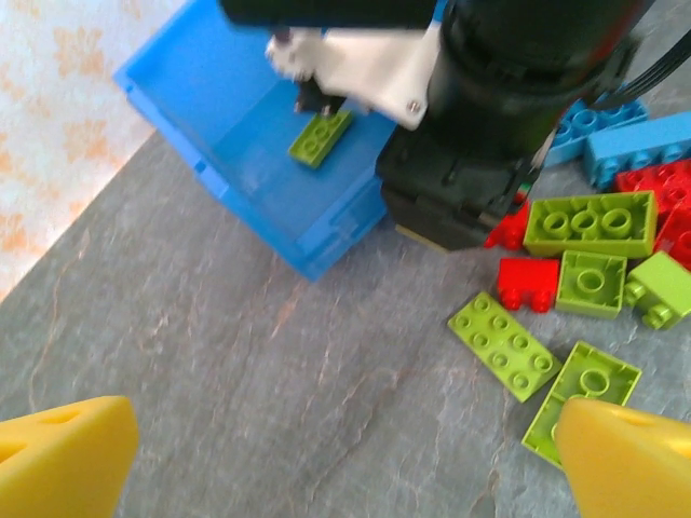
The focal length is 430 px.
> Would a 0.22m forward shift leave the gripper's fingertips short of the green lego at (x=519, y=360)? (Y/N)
N
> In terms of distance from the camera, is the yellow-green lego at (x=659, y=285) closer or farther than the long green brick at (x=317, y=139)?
closer
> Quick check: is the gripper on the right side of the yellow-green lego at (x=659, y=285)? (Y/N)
N
